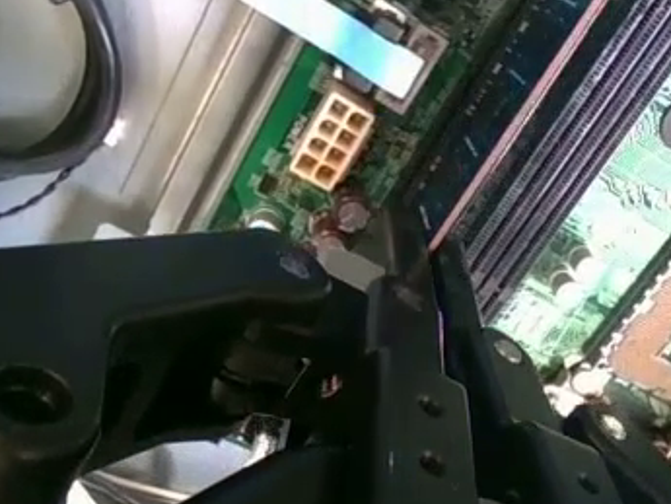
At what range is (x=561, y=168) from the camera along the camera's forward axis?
6.41 inches

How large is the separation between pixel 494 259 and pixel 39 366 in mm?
118

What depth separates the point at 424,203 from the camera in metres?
0.158

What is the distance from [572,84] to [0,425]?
127 millimetres

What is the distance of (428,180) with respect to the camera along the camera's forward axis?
0.160 metres

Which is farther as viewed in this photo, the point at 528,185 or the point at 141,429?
the point at 528,185

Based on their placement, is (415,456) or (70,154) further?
(70,154)

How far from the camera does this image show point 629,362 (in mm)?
187

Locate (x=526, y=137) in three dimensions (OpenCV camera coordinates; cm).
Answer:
(4.0, -2.4, 16.0)

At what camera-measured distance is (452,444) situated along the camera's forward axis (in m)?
0.086

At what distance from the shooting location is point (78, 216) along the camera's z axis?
0.187 metres

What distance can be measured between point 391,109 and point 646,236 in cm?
6.8

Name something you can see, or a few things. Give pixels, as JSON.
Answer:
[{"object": "ram", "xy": [537, 106]}]

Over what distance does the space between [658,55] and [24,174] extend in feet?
0.451

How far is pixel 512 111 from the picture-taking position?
0.142 metres

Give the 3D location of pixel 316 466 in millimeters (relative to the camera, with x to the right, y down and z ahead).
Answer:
(-2, 24, 84)

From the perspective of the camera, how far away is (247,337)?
103mm

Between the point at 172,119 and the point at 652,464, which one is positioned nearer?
the point at 652,464
